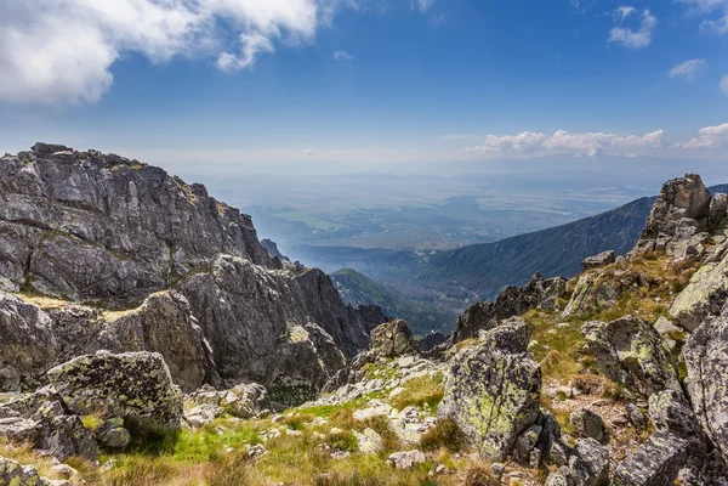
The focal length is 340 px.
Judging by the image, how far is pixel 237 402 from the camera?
2833 centimetres

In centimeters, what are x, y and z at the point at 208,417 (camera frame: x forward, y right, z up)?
(2080, -966, -1079)

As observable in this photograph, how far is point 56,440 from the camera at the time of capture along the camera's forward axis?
1004cm

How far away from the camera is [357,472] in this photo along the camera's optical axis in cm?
1016

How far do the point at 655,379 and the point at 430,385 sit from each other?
1293 cm

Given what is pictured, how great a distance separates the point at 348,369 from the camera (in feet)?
167

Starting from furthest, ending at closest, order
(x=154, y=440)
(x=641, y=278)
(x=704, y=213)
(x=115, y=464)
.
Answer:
(x=704, y=213) → (x=641, y=278) → (x=154, y=440) → (x=115, y=464)

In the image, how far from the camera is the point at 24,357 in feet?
198

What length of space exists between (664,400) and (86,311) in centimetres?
9131

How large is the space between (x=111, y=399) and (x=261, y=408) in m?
29.3

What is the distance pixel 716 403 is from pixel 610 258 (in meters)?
51.0

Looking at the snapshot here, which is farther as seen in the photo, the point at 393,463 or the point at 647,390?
the point at 647,390

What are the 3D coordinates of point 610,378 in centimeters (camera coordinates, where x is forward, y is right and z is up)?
(1540, 1133, -621)

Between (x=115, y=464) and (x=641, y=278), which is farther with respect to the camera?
(x=641, y=278)

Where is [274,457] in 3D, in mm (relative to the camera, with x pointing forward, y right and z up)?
(12102, -3216, -7722)

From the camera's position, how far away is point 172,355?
2948 inches

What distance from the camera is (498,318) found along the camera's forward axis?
62.8m

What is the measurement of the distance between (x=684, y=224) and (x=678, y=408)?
137 feet

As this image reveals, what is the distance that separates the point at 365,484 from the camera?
943 centimetres

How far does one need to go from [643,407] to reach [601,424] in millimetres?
2480

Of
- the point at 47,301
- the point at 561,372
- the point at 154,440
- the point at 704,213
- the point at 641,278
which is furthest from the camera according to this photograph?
the point at 47,301

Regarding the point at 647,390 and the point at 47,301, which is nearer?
the point at 647,390

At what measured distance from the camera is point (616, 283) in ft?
104
